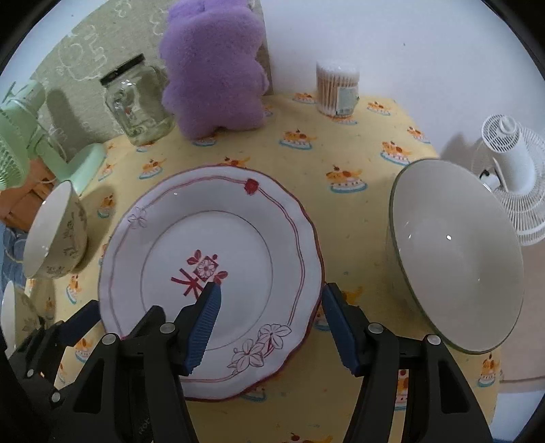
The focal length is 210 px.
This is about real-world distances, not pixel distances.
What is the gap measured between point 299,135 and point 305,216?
0.14m

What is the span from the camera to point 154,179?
0.22m

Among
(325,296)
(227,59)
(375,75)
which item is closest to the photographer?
(325,296)

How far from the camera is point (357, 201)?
177 mm

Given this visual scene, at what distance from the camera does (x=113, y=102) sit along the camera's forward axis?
18.1cm

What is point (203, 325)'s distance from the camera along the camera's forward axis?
0.277ft

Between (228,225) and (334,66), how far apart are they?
228 millimetres

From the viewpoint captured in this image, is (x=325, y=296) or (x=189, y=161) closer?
(x=325, y=296)

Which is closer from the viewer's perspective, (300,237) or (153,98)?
(300,237)

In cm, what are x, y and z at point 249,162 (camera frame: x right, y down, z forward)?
(-2.3, -7.5, 21.3)

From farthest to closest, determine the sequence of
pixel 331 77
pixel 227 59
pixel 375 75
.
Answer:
pixel 375 75
pixel 331 77
pixel 227 59

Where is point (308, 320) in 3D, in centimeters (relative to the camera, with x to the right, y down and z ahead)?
(2.0, 4.8, 10.7)

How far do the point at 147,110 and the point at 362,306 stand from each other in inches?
13.43

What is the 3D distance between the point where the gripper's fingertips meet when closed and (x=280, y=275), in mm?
13

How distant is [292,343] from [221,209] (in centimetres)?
11.9

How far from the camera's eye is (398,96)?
0.917ft

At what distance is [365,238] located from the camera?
160 millimetres

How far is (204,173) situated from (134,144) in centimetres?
20.9

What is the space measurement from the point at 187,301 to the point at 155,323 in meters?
0.03

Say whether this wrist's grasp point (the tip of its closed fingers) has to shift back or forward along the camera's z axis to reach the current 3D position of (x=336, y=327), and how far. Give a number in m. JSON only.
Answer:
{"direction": "back", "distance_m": 0.046}

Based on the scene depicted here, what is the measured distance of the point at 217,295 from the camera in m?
0.11

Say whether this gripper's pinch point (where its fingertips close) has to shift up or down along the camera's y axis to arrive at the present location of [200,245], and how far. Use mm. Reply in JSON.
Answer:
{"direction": "up", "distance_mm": 27}

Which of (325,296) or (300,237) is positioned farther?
(300,237)

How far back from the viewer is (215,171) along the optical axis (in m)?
0.17

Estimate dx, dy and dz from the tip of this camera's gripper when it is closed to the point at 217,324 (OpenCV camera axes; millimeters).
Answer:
(-40, 29, 9)

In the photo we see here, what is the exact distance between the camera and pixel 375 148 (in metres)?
0.21

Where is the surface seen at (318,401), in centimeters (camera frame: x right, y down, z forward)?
(3.2, 11.5, 10.7)
